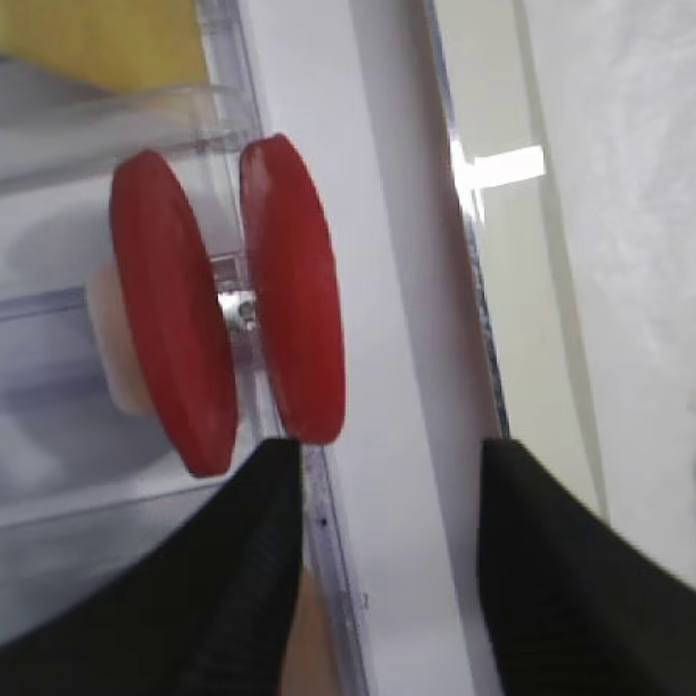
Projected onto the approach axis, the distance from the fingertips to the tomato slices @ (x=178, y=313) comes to 68 mm.
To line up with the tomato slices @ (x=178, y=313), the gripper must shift left.
